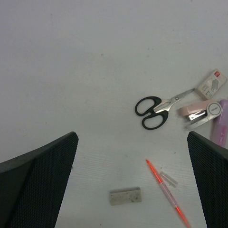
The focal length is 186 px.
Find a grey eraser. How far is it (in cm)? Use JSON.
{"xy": [125, 195], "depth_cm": 31.0}
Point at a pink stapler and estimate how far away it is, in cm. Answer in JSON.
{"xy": [200, 112], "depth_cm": 31.5}
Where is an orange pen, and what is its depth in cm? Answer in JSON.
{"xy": [166, 192], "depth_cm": 31.8}
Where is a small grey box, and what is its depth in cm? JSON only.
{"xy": [212, 84], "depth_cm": 32.6}
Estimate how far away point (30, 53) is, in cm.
33.8
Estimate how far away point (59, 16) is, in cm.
34.6
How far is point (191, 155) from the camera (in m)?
0.14
